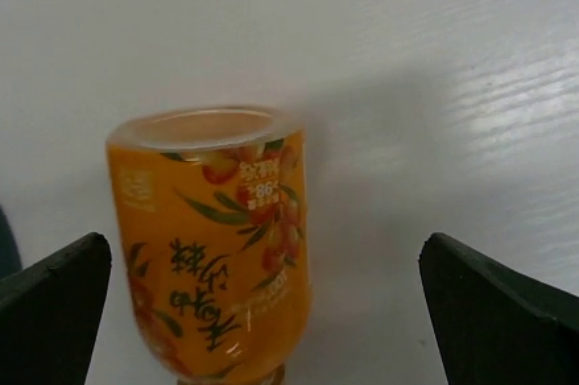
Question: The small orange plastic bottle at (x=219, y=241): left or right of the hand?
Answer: left

